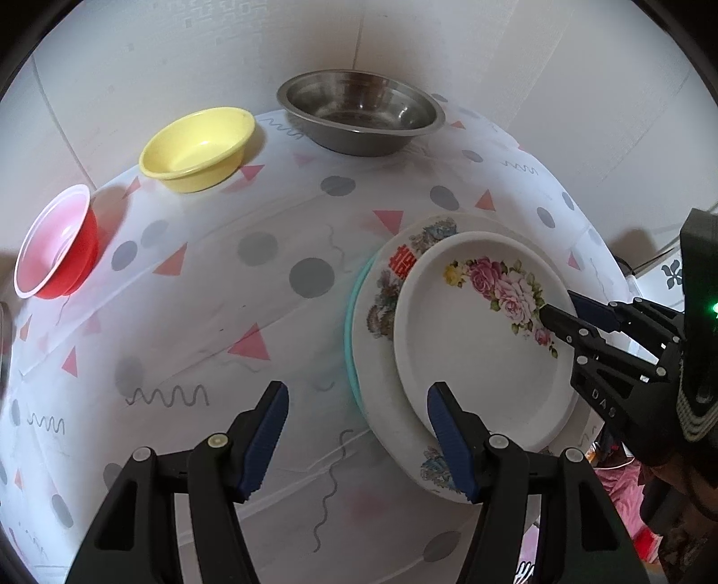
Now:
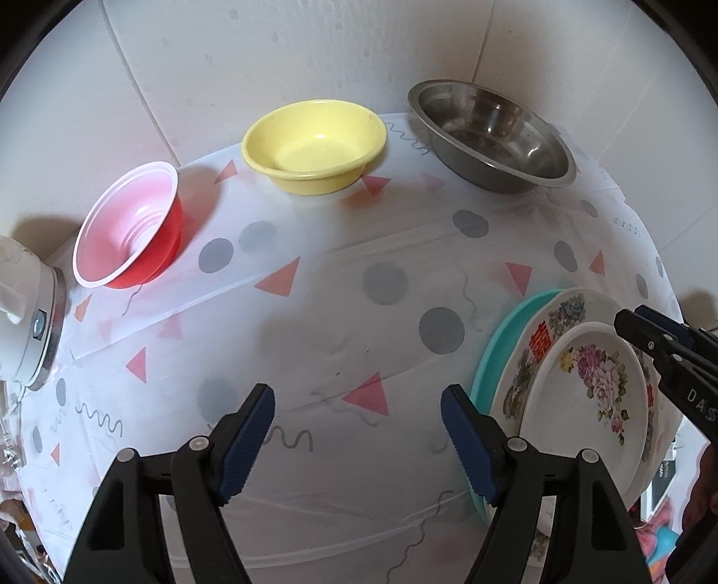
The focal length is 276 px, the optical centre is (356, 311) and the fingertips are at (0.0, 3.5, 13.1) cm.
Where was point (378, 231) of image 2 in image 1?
[251, 207]
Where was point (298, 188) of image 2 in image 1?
[184, 185]
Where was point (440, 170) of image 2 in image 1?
[311, 148]
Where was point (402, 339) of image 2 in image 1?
[275, 291]
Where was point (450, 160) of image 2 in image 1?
[319, 138]
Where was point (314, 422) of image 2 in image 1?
[206, 377]
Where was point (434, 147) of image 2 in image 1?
[305, 131]
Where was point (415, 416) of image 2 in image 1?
[295, 357]
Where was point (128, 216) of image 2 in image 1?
[56, 238]
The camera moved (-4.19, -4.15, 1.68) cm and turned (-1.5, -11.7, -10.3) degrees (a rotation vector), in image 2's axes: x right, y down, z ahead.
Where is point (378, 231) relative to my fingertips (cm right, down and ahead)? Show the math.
Same point in image 1: (251, 207)
Lens distortion: too large to triangulate
Depth ≈ 19.0 cm
Right of the camera ≈ 1.5 cm
Down from the camera ≈ -5.7 cm
From the fingertips = (right, down, depth) - fingertips = (1.5, -5.7, 19.0) - (0.0, 3.5, 13.1) = (1.5, -9.2, 5.9) cm
Between the fingers? no
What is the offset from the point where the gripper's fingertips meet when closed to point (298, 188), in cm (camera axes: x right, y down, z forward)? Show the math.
Same point in image 1: (184, 185)
Lens distortion: too large to triangulate
Depth ≈ 19.2 cm
Right of the camera ≈ -4.4 cm
Down from the camera ≈ -9.4 cm
From the fingertips = (right, down, depth) - fingertips = (-4.4, -9.4, 19.2) - (0.0, 3.5, 13.1) = (-4.4, -12.9, 6.1) cm
Between the fingers? no
